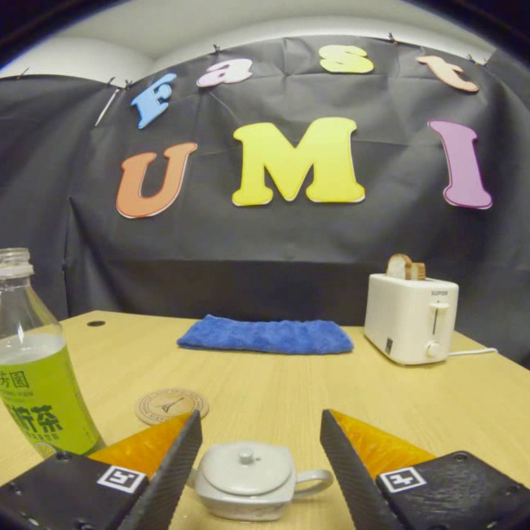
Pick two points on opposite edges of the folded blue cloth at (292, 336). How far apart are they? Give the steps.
True size ≈ 34.8 cm
Opposite edges: (186, 331), (350, 339)
Size in pixels = sqrt((350 - 186)^2 + (339 - 331)^2) = 164 px
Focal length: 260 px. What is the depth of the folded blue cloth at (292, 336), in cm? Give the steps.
Depth = focal length * true size / size in pixels = 260 * 34.8 / 164 = 55.2 cm
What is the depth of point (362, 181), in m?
0.553
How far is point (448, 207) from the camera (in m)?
0.477
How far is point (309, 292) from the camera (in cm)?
64.0
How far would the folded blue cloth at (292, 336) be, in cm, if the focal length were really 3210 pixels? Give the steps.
Depth = focal length * true size / size in pixels = 3210 * 34.8 / 164 = 681.1 cm
